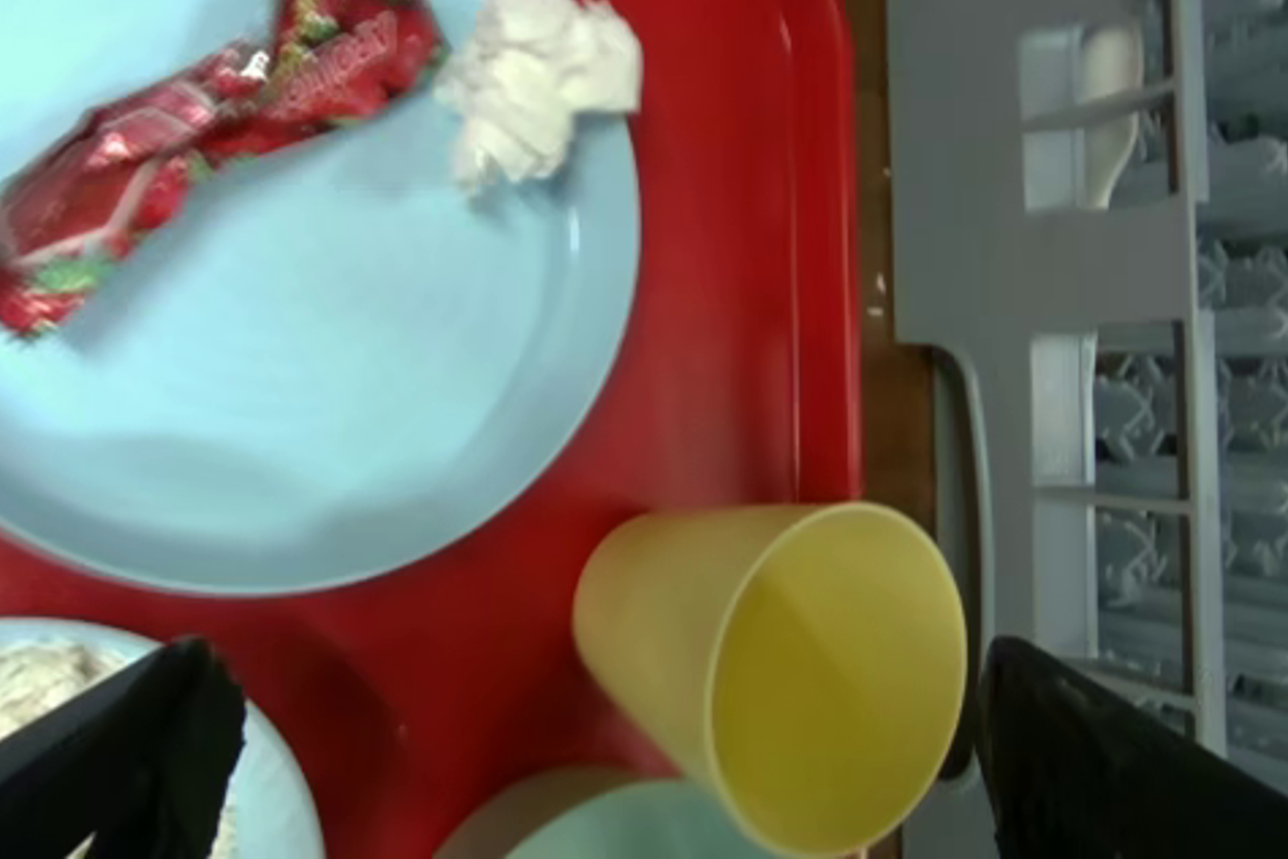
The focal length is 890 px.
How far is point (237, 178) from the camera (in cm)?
21.4
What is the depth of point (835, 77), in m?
0.292
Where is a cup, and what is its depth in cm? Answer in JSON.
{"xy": [773, 637], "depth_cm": 24.8}
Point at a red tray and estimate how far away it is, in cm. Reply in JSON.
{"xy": [417, 678], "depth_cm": 23.4}
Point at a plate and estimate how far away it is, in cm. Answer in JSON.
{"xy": [319, 381], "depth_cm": 22.2}
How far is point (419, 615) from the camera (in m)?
0.235
